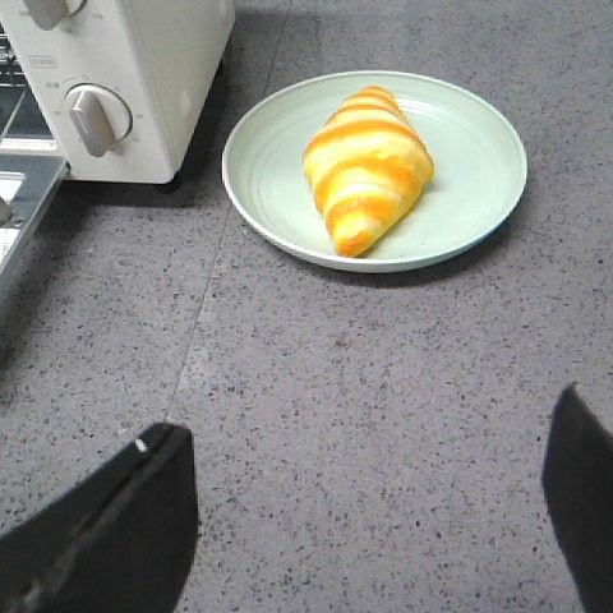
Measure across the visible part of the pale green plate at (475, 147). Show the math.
Physical span ≈ 19.1 cm
Edge pixels: (222, 171), (525, 171)
Span in the image = 525 − 222 = 303 px
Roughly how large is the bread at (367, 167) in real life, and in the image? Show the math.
Physical span ≈ 7.5 cm
Edge pixels: (315, 201), (417, 136)
Span in the image = √((417 − 315)² + (201 − 136)²) = 121 px
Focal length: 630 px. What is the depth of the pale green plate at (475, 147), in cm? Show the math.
Depth = focal length × physical span / span in the image = 630 × 19.1 / 303 = 39.7 cm
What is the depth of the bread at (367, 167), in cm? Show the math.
Depth = focal length × physical span / span in the image = 630 × 7.5 / 121 = 39.0 cm
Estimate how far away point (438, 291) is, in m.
0.371
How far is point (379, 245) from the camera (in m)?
0.390
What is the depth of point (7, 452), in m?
0.309
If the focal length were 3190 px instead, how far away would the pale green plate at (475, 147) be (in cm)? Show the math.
Depth = focal length × physical span / span in the image = 3190 × 19.1 / 303 = 201.1 cm
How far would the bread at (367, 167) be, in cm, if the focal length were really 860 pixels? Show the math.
Depth = focal length × physical span / span in the image = 860 × 7.5 / 121 = 53.3 cm
